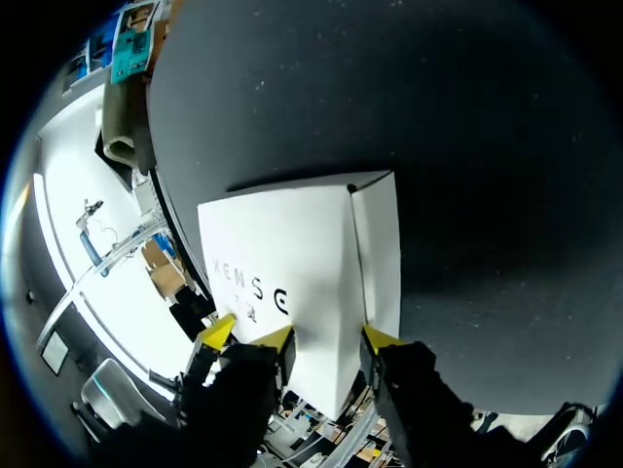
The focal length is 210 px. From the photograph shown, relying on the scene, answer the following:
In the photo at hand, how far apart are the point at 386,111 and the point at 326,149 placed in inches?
1.76

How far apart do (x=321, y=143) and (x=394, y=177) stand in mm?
49

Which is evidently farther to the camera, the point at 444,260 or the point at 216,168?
the point at 216,168

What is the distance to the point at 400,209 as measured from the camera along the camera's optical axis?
105mm

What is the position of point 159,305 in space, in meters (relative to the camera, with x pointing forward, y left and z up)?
(2.155, 2.402, -0.817)

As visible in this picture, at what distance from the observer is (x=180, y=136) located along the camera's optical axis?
9.47 inches

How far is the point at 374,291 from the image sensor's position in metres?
0.10

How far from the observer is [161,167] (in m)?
0.43

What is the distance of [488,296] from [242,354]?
0.440ft

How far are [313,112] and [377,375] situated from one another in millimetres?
143

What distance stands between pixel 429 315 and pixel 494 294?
51 mm

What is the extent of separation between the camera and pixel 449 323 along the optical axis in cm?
11.9

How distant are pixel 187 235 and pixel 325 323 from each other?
58.6cm

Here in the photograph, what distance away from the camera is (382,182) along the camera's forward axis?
88mm

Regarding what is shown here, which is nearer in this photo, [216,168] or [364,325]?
[364,325]

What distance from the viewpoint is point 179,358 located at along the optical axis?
2396mm

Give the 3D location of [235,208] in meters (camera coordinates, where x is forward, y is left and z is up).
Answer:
(0.132, 0.063, 0.029)

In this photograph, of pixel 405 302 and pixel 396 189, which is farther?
pixel 405 302

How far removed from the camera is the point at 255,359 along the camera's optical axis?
2.75 inches

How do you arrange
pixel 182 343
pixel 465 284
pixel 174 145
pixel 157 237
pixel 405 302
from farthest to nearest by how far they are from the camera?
1. pixel 182 343
2. pixel 157 237
3. pixel 174 145
4. pixel 405 302
5. pixel 465 284

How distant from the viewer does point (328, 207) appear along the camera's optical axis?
8.1cm

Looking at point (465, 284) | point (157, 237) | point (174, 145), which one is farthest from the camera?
point (157, 237)

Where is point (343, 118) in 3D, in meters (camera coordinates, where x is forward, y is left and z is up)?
(0.096, -0.010, 0.072)
